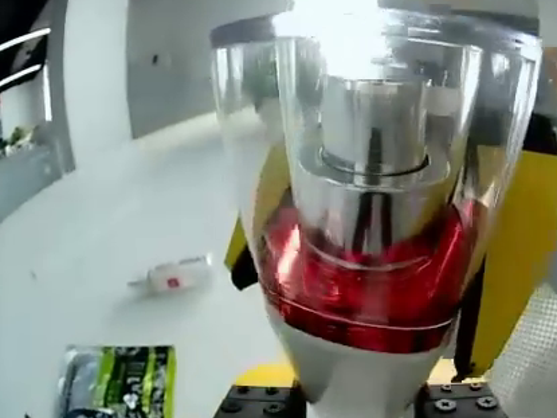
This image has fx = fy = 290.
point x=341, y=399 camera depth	69 millimetres
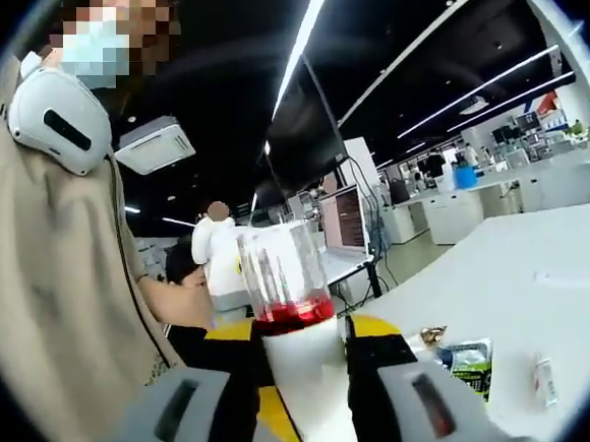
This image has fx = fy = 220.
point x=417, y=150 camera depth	4812 millimetres
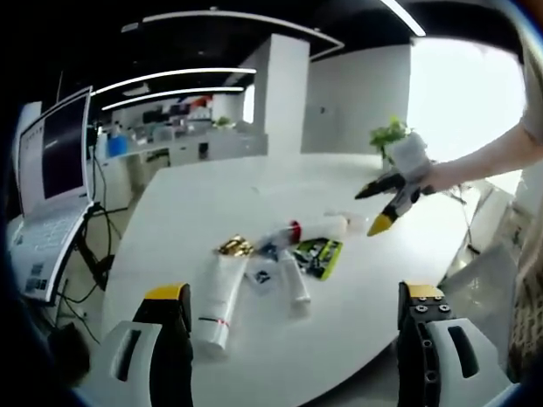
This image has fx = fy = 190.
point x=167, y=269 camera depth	295 millimetres
